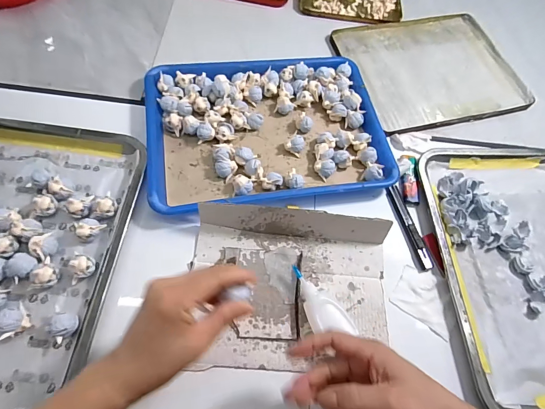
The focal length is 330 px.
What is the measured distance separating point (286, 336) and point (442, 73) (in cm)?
50.0

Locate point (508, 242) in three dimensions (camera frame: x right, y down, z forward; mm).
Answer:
(303, 48, 423)

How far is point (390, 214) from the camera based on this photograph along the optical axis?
1.480ft

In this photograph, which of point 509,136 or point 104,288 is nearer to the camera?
point 104,288

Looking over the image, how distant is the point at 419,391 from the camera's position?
258 mm

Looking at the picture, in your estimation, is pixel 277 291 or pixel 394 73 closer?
pixel 277 291

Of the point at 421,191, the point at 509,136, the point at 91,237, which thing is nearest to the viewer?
the point at 91,237

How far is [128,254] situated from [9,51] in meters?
0.390

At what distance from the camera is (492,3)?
0.635 m

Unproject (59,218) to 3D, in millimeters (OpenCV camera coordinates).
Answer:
(-260, 18, 415)

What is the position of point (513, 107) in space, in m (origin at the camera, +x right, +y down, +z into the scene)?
(0.386, -0.156, 0.526)

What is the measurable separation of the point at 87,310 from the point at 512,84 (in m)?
0.688

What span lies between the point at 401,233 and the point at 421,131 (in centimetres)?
18.7

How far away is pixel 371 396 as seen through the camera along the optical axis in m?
0.257

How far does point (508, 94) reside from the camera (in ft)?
1.742

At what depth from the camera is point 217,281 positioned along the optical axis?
0.879ft

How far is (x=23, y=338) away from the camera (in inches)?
13.83

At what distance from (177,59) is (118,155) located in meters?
0.199

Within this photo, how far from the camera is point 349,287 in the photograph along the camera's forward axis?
407mm

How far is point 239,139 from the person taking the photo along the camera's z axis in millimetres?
481

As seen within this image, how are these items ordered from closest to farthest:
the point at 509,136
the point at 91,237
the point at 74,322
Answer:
1. the point at 74,322
2. the point at 91,237
3. the point at 509,136

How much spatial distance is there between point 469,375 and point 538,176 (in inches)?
11.98

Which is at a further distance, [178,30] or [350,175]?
[178,30]
